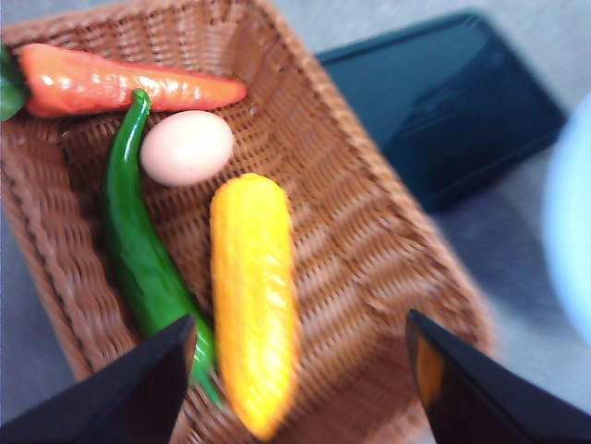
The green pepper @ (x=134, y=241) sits 0.231 meters from the camera.
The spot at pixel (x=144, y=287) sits 0.222 meters from the camera.
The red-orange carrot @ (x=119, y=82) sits 0.249 meters from the camera.
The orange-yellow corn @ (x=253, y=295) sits 0.224 meters from the camera.
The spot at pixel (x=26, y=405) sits 0.230 meters from the camera.
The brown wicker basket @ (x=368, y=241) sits 0.274 meters from the camera.
